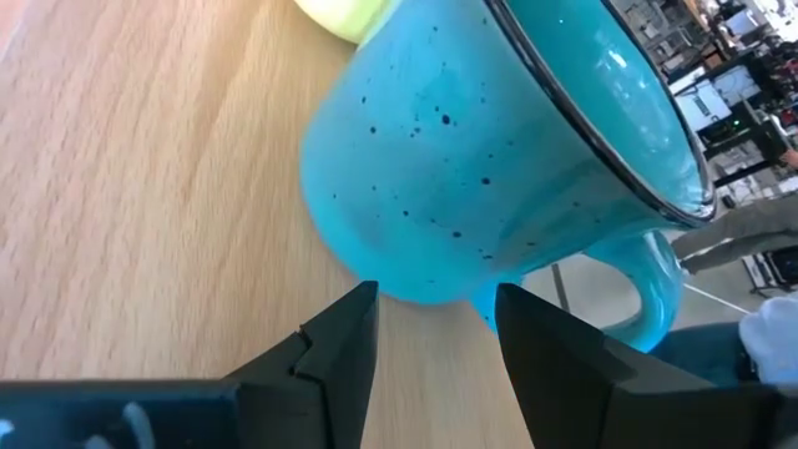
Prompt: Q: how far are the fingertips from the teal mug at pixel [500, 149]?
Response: Close to 4.3 centimetres.

